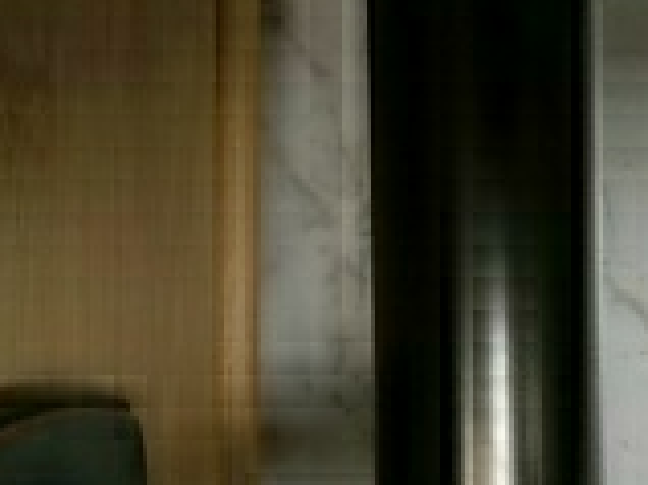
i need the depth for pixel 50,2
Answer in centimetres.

It's roughly 14cm from the lens.

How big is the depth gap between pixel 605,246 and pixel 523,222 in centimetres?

by 9cm

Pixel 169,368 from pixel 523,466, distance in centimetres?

Approximately 7cm.

